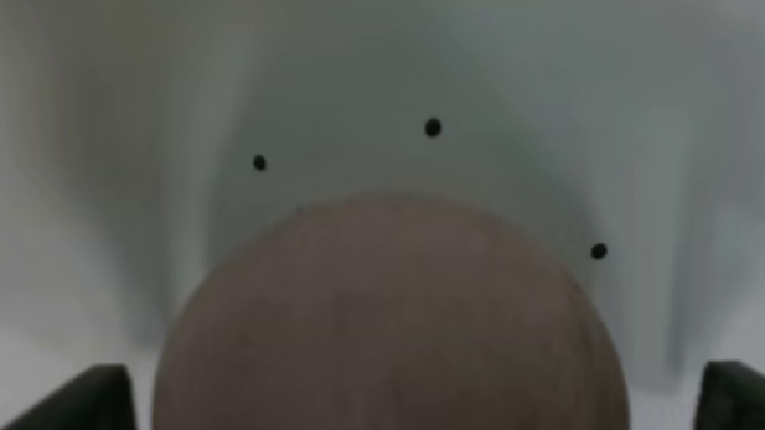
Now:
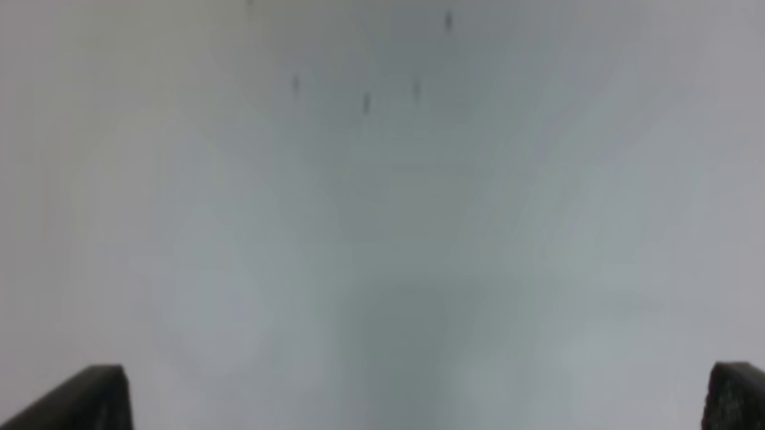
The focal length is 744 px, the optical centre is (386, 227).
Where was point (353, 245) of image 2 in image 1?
out of view
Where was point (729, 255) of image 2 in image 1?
out of view
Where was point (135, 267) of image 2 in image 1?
out of view
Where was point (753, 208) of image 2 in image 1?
out of view
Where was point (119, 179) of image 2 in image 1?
out of view
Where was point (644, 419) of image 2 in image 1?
out of view
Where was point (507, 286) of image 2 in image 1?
out of view
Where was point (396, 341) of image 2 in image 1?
out of view
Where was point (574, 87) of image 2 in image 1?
out of view
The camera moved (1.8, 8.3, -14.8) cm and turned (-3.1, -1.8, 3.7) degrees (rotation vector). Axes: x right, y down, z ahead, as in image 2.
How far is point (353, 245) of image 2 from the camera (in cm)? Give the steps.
Match in image 1: out of view, so can't triangulate
Depth ≈ 30.0 cm
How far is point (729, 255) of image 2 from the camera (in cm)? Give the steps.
Match in image 1: out of view, so can't triangulate
Depth ≈ 29.4 cm
